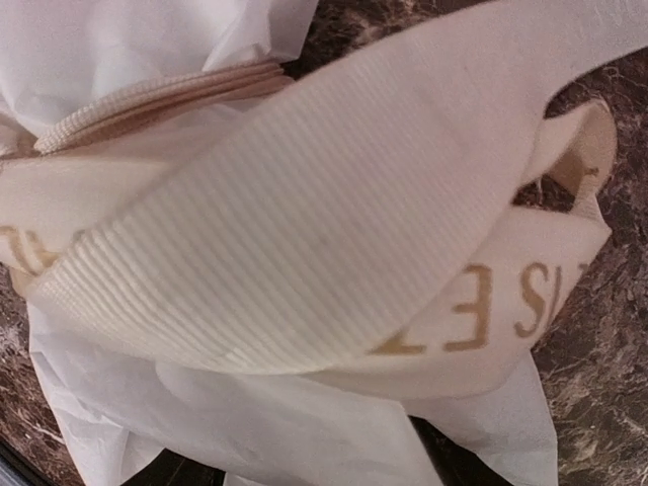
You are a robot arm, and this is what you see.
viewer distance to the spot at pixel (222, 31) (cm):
8
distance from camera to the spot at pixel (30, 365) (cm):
13
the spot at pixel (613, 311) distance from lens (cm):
8
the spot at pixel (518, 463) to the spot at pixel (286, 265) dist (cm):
11
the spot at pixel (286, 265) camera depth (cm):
6
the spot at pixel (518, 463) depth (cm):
9
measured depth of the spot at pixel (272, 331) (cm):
6
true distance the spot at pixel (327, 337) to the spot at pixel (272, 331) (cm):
1
